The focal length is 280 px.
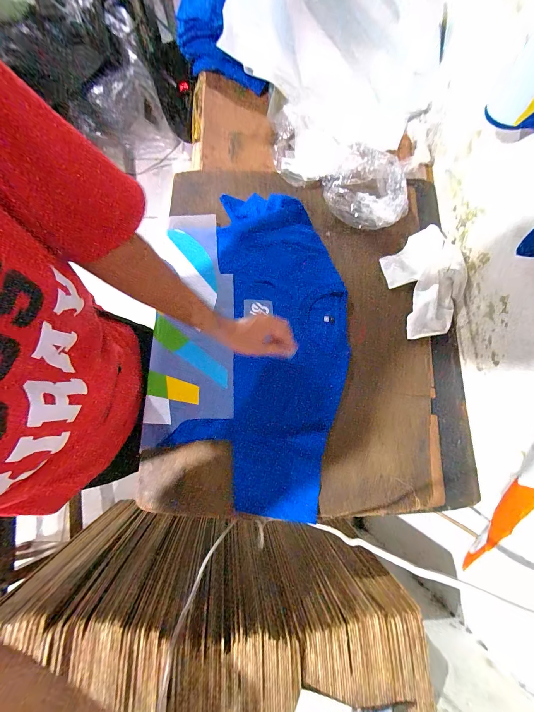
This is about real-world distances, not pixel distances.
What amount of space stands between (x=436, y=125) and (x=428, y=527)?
3.368 feet

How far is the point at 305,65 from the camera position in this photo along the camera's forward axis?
86.1 centimetres

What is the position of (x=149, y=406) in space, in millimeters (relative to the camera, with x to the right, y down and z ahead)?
(-237, 103, 570)

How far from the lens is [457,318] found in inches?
25.22

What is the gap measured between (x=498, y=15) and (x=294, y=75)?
431 mm

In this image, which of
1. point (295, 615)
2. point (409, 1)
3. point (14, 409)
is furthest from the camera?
point (409, 1)

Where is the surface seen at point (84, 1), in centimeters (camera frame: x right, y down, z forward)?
(-79.1, -153.3, 121.7)

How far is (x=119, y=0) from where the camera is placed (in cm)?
140.9

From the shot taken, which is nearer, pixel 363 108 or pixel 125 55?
pixel 363 108

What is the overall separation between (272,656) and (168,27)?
268.8cm

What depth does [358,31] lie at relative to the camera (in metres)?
0.782

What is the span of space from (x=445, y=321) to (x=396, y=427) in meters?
0.262

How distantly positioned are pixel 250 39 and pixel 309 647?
4.602 ft

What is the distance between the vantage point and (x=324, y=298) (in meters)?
0.642

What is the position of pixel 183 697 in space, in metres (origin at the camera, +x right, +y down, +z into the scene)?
(-0.135, 0.550, 0.453)

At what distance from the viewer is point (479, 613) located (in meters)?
0.613

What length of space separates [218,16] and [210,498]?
1.100m

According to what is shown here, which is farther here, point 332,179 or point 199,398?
point 332,179

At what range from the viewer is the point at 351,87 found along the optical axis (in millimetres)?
836

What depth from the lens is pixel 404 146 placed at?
0.742 metres

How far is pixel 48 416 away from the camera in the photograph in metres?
0.266

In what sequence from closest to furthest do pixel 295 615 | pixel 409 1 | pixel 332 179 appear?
pixel 295 615 → pixel 332 179 → pixel 409 1

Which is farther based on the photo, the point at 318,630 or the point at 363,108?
the point at 363,108
